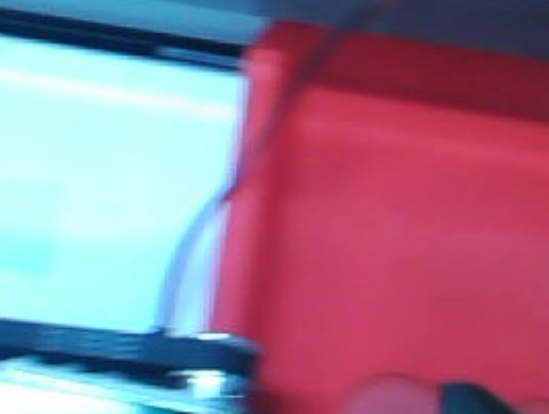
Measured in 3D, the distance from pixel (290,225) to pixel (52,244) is 9.7 centimetres.
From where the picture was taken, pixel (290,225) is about 41.4 centimetres away.
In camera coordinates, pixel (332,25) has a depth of 39.1 centimetres.
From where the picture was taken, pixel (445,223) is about 42.0 centimetres away.
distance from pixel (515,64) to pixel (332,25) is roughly 7.4 centimetres
